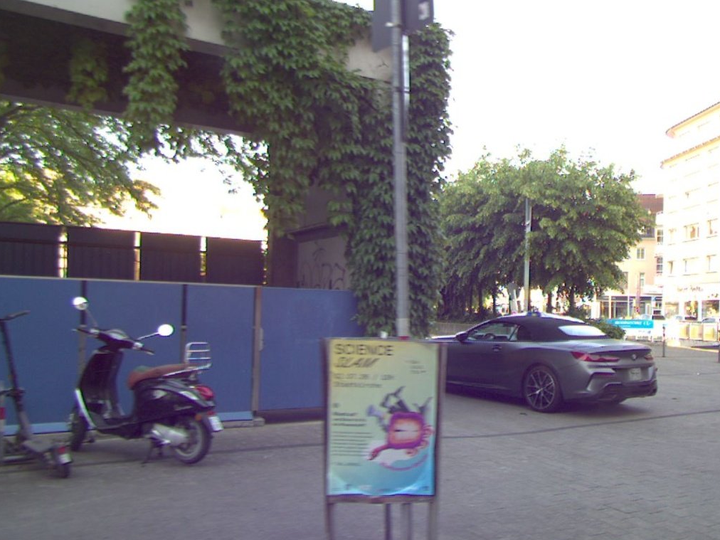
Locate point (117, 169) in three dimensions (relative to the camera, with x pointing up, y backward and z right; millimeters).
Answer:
(3098, -23848, -7758)

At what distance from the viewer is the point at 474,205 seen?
2701 cm

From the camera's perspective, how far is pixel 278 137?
329 inches

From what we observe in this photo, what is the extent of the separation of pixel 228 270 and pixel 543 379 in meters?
5.54

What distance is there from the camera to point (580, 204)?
916 inches

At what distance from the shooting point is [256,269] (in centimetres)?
1236

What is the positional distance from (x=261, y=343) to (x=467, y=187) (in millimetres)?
19972

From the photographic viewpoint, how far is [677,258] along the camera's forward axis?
218ft

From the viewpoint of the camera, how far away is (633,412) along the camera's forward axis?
9727 mm

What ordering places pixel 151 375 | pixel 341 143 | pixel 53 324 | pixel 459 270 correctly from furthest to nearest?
pixel 459 270, pixel 341 143, pixel 53 324, pixel 151 375

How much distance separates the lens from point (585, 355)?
946 cm

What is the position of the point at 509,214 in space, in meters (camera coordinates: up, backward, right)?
(1.91, -24.74, 5.37)

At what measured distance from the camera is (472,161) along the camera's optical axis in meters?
28.4

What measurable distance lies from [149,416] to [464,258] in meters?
22.6

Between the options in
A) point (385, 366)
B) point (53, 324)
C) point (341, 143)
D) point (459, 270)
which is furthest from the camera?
point (459, 270)

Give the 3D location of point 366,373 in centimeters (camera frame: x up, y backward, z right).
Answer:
(-56, -392, 4)

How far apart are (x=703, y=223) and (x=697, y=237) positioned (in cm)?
147

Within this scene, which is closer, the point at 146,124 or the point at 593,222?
the point at 146,124

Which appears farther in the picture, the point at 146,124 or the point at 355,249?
the point at 355,249

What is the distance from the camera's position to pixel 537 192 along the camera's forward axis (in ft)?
79.2

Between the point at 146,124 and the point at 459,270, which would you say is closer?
the point at 146,124

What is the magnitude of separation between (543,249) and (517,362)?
14309 mm

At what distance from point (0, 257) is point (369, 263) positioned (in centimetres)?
554
